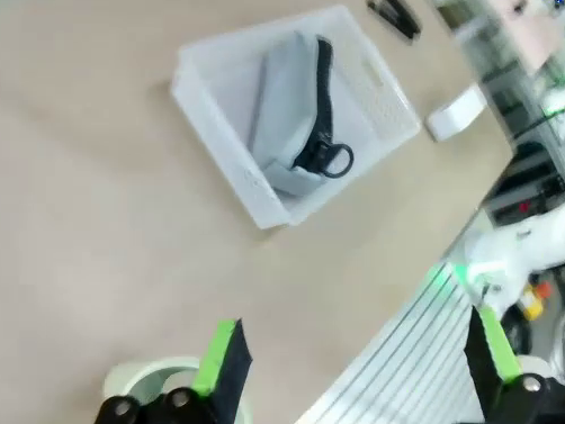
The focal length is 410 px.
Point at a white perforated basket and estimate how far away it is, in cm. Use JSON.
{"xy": [364, 118], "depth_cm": 60.2}
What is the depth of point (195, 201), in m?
0.421
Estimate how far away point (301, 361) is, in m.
0.449
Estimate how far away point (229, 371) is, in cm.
11.5
